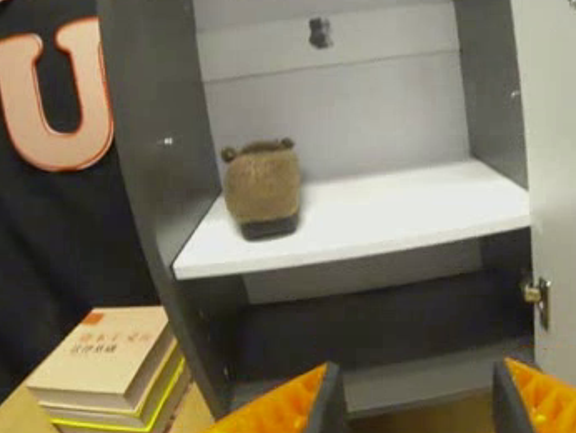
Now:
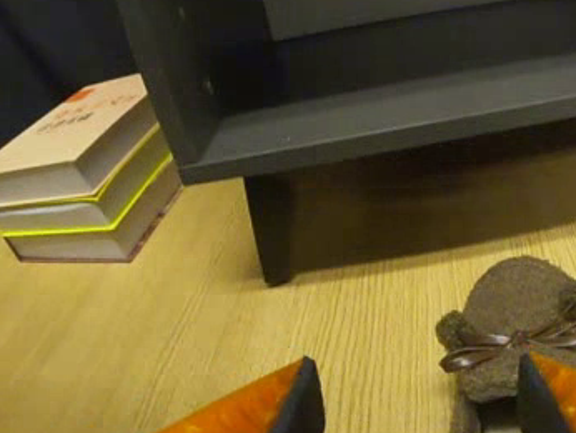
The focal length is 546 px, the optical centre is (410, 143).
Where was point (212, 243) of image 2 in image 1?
out of view
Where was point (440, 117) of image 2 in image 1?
[366, 407]
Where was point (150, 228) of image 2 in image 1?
[165, 432]
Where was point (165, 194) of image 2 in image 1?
[172, 406]
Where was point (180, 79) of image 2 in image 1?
[210, 377]
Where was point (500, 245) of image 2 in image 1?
out of view
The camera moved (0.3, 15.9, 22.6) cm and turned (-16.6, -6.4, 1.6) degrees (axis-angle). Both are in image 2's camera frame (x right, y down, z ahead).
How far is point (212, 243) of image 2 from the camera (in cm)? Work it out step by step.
Same point in image 1: out of view, so can't triangulate
Depth ~ 42.2 cm
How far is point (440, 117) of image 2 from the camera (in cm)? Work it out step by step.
Same point in image 1: (366, 407)
Lens distortion: too large to triangulate
Depth ~ 29.7 cm
